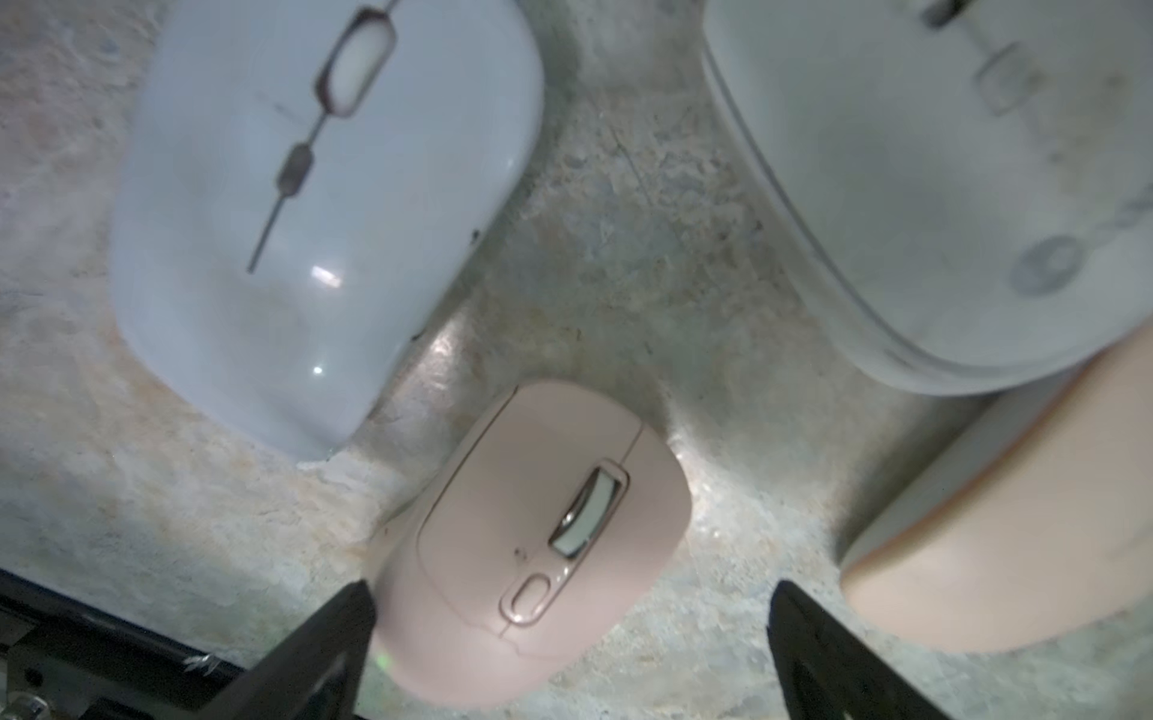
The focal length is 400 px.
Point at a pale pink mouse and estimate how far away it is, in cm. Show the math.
Pixel: (530, 548)
Edge pixels: (396, 682), (641, 421)
Size in the image = √((641 - 396)² + (682 - 421)²) = 358 px
Actual size ≈ 8.6 cm
Distance = focal length × actual size / size in the image = 400 × 8.6 / 358 = 9.6 cm
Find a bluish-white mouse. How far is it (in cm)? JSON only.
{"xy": [325, 206], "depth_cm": 6.8}
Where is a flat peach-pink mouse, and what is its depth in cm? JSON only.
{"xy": [998, 530], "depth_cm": 9.4}
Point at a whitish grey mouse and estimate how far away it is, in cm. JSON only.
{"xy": [935, 186], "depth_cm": 6.2}
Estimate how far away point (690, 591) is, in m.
0.132
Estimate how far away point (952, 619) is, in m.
0.106
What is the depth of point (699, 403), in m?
0.107
